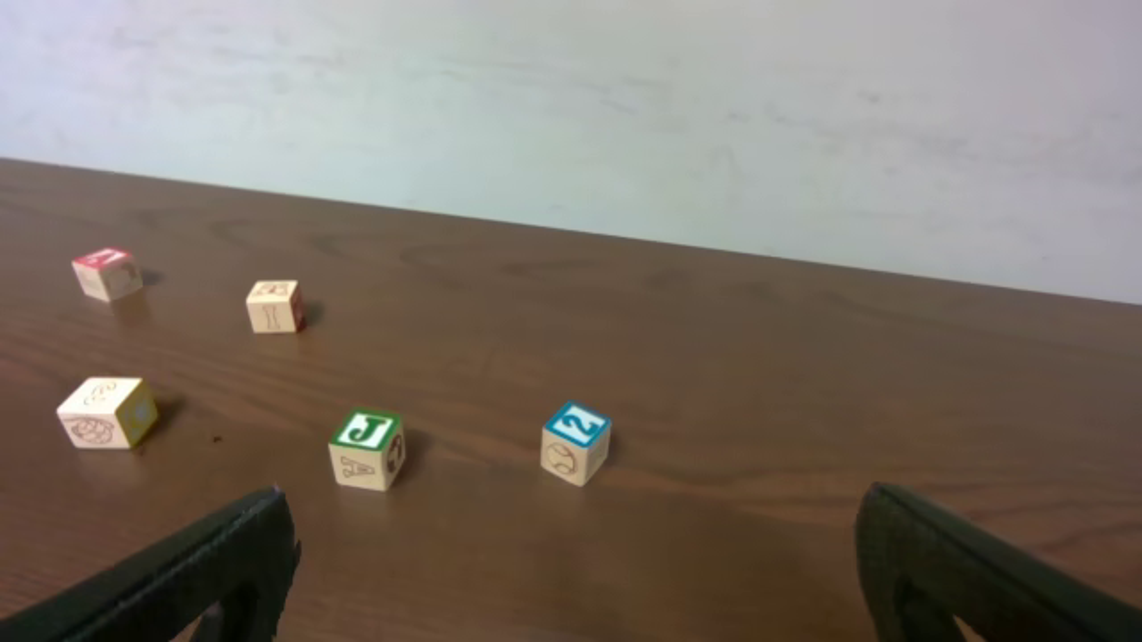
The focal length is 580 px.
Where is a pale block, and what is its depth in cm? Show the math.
Position in the image: (366, 444)
Edge pixels: (361, 488), (374, 410)
Apparent size = √((374 - 361)² + (488 - 410)²) = 79 px
True size ≈ 4.2 cm
Depth = focal length × true size / apparent size = 580 × 4.2 / 79 = 30.8 cm
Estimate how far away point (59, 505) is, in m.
0.294
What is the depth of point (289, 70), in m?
0.635
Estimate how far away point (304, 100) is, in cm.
64.8
